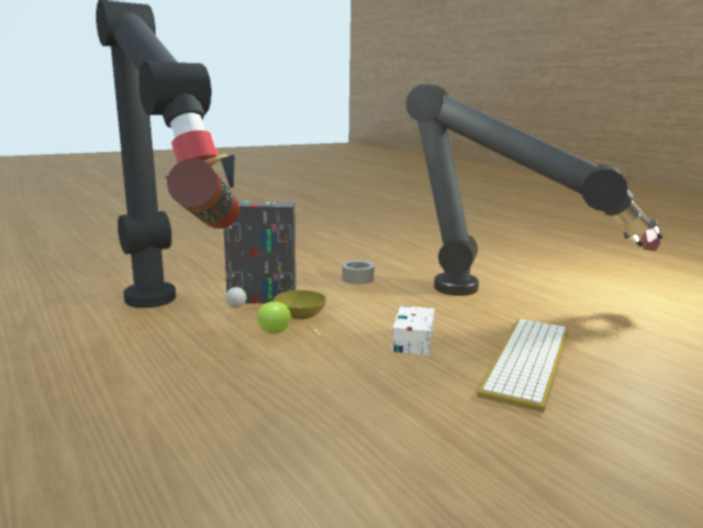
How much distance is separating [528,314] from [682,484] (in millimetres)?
725

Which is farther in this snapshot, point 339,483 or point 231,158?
point 231,158

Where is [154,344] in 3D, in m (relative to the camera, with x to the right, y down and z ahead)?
(-0.466, 0.191, 1.374)

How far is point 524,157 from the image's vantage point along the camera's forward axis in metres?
1.529

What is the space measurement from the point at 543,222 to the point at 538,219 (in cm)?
7.3

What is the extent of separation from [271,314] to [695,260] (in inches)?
65.45

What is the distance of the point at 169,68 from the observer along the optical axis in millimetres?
1156

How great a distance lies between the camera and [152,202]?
1.563 meters

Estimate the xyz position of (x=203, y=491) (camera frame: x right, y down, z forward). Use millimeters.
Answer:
(-223, 343, 878)

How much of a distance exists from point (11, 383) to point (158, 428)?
15.06 inches

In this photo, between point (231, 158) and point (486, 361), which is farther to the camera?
point (486, 361)

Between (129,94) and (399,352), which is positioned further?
(129,94)

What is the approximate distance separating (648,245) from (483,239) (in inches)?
35.04

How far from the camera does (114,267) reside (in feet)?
6.401

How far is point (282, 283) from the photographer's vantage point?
1.630 metres

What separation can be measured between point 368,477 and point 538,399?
40.2 cm

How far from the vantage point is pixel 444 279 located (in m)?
1.772

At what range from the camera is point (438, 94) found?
1608mm

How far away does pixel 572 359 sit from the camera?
52.65 inches

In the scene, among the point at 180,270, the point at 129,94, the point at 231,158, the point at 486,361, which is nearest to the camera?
the point at 231,158

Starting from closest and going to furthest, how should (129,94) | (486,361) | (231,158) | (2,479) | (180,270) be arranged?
(2,479), (231,158), (486,361), (129,94), (180,270)

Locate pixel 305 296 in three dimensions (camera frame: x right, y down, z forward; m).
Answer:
(-0.127, 0.090, 1.618)

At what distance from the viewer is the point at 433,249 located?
2251 mm
